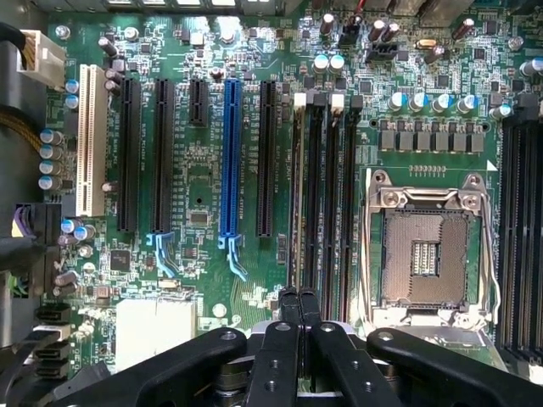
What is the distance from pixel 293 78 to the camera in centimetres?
20.0

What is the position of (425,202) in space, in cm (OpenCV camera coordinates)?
(9.2, -0.3, 19.7)

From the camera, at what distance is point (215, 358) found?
0.09 m

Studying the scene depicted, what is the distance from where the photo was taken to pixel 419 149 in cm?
19.4

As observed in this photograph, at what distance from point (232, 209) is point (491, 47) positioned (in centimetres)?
18.3

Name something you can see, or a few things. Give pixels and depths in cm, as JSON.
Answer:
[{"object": "CPU socket", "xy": [425, 253], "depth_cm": 19.8}, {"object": "ram", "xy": [297, 203], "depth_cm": 19.8}]

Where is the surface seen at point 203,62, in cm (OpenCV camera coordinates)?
(-4.1, -8.8, 20.1)

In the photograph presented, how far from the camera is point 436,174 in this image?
19.8 centimetres

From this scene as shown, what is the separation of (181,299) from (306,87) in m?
0.15

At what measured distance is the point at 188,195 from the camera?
0.20 m

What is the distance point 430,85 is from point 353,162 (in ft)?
0.22

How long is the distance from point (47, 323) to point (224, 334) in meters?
0.16

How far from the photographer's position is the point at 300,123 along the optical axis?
7.50 inches

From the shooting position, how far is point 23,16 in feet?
0.63

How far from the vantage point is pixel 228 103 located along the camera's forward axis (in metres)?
0.19
